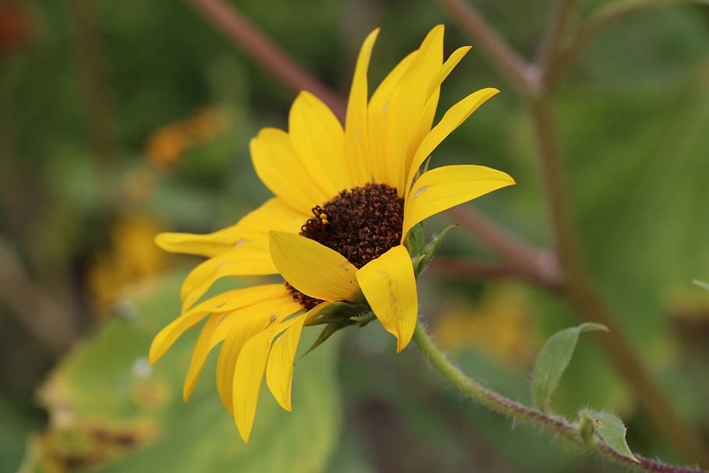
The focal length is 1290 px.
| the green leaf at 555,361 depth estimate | 21.7cm. |
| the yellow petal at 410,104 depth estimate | 23.0cm. |
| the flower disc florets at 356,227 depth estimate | 24.1cm. |
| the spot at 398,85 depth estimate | 23.7cm. |
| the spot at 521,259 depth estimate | 33.0cm. |
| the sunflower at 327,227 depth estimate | 24.8cm. |
